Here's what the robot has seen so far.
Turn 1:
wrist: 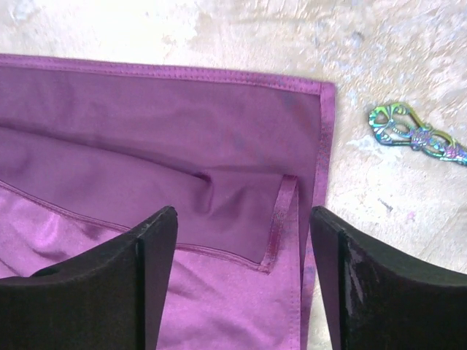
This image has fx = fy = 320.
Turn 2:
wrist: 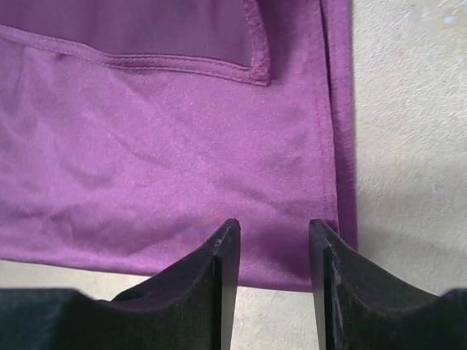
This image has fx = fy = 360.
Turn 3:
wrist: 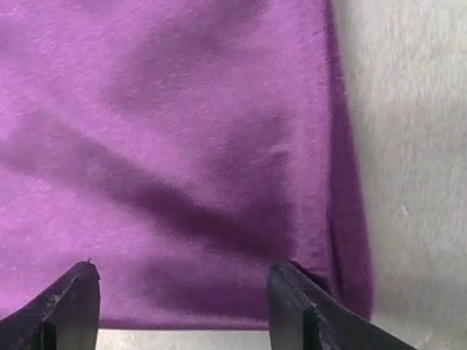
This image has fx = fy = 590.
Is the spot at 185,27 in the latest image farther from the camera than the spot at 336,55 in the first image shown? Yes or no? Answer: no
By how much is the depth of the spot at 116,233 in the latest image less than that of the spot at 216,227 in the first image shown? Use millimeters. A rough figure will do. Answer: 54
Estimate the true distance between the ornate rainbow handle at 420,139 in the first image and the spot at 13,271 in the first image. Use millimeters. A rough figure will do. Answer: 319
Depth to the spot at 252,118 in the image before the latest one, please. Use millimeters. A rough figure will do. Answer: 166
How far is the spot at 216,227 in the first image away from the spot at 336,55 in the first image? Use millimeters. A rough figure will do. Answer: 133
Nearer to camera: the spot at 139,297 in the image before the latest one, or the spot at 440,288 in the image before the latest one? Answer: spot at 139,297 in the image before the latest one
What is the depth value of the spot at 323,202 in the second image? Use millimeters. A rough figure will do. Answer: 157
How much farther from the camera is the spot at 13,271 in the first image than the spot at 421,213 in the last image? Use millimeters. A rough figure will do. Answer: 125
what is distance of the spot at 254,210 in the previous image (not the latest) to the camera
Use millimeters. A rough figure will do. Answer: 175
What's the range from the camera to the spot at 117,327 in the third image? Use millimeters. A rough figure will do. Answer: 178
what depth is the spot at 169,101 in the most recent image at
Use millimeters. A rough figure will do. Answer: 149
